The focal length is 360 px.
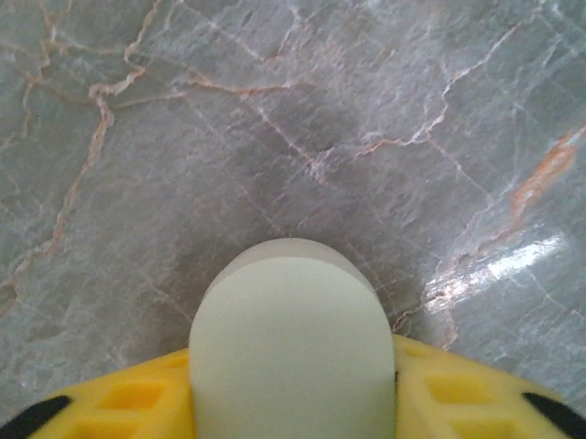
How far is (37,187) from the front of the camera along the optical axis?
0.088 m

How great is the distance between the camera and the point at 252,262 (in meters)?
0.067

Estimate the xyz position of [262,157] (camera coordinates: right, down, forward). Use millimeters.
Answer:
(-6, -15, 86)

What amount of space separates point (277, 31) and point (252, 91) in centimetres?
1.4

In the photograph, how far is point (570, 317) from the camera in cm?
9.2

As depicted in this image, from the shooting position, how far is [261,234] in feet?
0.294

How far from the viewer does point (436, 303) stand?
92 mm

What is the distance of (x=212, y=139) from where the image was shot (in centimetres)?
8.6

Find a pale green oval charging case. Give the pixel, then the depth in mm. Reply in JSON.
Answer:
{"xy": [292, 344], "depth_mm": 66}

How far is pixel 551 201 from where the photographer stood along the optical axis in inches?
3.44

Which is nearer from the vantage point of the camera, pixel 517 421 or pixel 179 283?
pixel 517 421

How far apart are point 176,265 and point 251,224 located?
0.022 metres

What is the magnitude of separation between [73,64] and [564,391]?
0.491ft

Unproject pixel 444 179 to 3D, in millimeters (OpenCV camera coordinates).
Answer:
(38, -10, 87)

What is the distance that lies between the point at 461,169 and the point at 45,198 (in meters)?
0.102

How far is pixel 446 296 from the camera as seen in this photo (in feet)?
0.301
